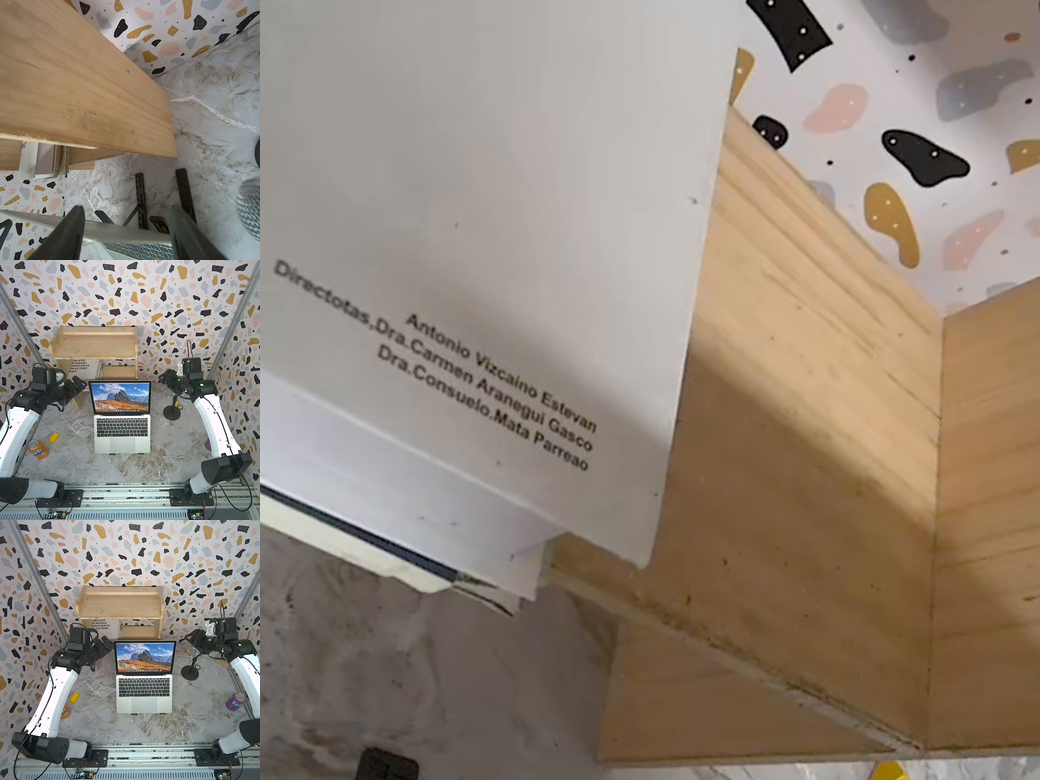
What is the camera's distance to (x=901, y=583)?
1.179 feet

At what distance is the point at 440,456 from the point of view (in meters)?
0.15

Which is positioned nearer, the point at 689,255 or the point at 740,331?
the point at 689,255

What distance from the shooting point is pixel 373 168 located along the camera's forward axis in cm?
16.3

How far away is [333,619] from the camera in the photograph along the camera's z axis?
0.42 m

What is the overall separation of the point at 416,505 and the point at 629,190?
80 mm

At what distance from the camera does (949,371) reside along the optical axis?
0.42 m

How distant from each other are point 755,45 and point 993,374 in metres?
0.19

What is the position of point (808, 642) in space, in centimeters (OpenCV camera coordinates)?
(5.7, 8.6, 31.3)

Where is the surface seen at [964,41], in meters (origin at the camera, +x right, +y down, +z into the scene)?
(0.143, -0.143, 0.448)

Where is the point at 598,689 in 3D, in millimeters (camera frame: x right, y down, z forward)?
(-31, 166, 505)

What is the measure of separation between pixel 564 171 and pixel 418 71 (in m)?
0.03

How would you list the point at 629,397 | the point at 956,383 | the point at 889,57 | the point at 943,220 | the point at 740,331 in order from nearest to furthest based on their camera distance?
the point at 629,397 → the point at 740,331 → the point at 956,383 → the point at 889,57 → the point at 943,220

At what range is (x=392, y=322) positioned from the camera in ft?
0.51

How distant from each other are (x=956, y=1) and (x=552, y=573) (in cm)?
31.7

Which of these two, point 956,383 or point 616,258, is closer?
point 616,258

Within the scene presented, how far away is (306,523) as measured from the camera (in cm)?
18.6

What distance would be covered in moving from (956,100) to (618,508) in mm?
365

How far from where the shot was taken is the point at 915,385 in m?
0.41

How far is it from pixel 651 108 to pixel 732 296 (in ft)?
0.43

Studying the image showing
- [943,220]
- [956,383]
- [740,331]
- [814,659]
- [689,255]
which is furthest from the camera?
[943,220]

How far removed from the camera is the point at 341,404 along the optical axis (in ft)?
0.47
